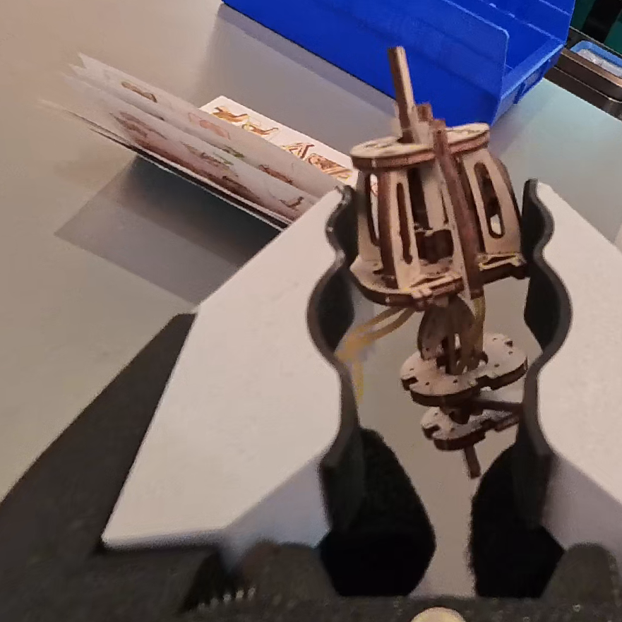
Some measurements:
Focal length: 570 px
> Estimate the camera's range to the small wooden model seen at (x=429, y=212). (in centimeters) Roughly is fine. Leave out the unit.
13
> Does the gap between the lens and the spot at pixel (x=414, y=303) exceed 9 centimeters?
Yes
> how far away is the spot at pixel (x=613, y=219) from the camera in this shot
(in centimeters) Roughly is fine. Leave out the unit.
43
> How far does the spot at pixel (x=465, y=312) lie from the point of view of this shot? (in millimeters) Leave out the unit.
146
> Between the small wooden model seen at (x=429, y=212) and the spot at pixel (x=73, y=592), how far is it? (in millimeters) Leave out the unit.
92
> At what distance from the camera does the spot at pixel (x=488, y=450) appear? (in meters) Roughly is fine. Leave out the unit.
0.28
